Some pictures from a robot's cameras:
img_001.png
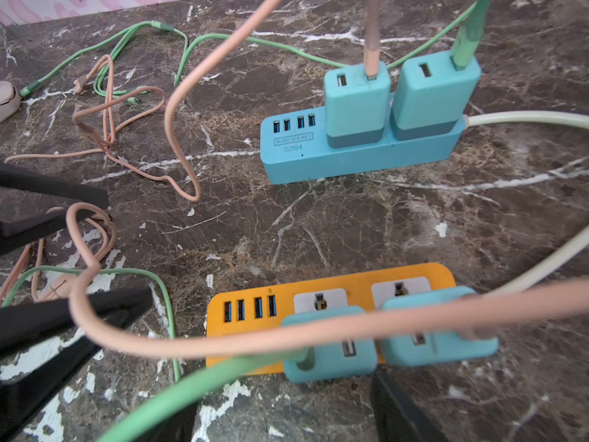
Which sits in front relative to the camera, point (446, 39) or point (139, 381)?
point (139, 381)
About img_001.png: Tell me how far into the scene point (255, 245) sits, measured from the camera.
approx. 8.4 inches
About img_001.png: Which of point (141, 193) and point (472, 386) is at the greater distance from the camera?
point (141, 193)
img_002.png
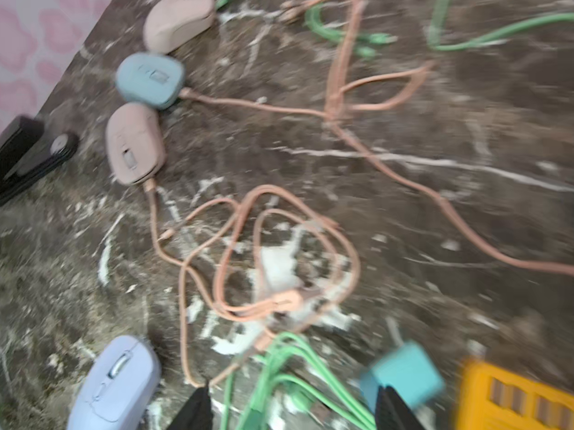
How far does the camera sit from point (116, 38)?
approx. 18.1 inches
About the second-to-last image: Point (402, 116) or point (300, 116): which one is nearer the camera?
point (402, 116)
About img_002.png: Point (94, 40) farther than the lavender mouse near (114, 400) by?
approx. 8.5 inches
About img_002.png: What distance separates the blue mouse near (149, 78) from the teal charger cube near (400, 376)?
approx. 15.0 inches
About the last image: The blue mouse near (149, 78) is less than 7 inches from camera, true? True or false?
false
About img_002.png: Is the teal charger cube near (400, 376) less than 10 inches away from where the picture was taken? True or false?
true
